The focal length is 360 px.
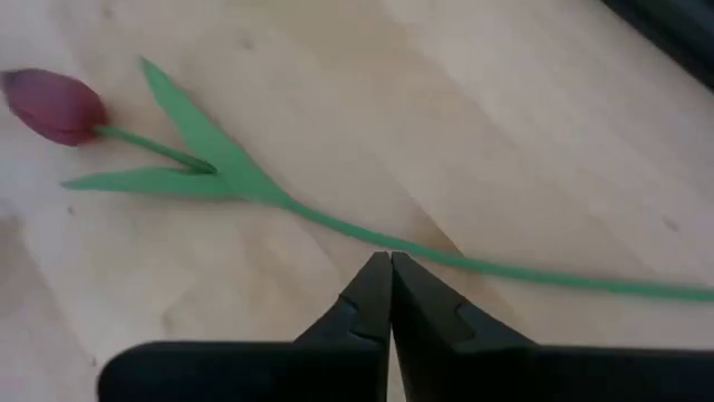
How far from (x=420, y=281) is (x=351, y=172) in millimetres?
91

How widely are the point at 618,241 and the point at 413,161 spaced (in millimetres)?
86

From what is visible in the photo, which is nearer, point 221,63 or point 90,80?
point 221,63

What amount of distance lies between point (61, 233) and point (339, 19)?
7.70 inches

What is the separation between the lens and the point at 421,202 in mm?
158

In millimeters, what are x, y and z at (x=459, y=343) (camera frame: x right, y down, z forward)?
(16, 22, 57)

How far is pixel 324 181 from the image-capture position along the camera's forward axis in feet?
0.555

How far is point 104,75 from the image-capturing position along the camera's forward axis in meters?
0.207

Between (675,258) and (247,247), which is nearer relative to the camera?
(675,258)

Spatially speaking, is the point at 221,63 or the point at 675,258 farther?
the point at 221,63

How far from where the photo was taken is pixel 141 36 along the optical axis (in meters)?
0.203

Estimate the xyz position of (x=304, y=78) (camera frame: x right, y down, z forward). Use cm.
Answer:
(-2.7, -6.1, 17.6)

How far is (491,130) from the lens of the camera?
153mm

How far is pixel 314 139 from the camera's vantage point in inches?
6.78

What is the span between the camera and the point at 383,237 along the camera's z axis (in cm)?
16.0

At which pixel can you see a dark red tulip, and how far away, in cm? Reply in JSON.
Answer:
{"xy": [54, 105], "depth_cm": 17.7}

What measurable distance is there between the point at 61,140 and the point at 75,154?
0.075 feet

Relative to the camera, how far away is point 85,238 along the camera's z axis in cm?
20.0
